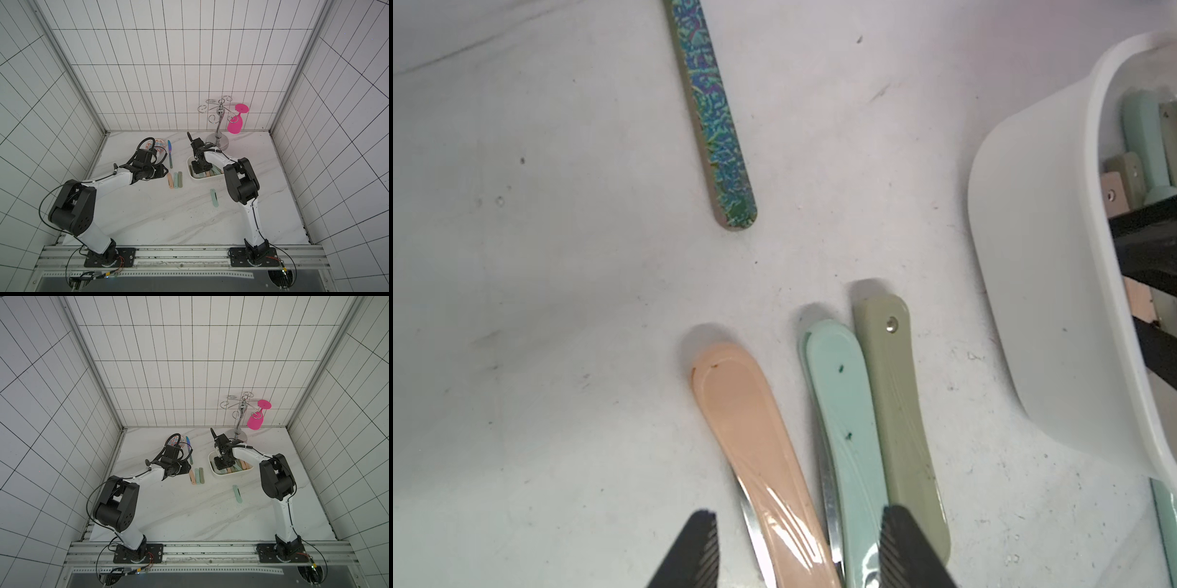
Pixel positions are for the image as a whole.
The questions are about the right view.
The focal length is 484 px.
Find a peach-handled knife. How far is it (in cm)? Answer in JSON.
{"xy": [757, 471], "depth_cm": 15.2}
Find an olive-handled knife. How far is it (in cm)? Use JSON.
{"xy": [899, 410], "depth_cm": 17.9}
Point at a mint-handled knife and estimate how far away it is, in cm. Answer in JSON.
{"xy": [844, 440], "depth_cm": 16.8}
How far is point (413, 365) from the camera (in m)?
0.12
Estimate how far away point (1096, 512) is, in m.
0.24
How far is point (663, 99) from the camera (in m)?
0.16
